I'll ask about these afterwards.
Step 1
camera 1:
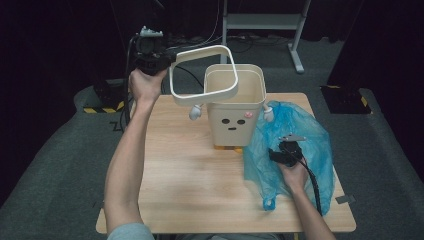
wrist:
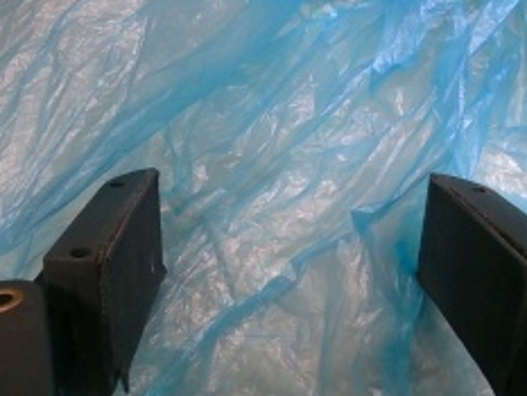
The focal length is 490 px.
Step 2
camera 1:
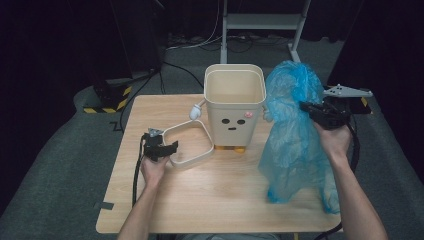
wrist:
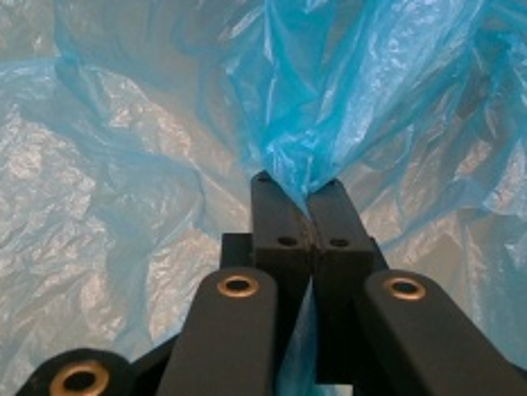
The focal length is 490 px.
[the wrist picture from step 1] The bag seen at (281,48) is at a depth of 0.142 m.
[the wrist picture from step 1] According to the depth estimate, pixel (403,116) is 0.133 m from the camera.
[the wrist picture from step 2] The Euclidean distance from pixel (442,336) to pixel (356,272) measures 0.020 m.
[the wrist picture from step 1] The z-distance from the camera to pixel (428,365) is 0.089 m.
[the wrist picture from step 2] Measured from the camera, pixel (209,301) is 0.071 m away.
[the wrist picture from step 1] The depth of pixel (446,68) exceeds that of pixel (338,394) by 0.041 m.
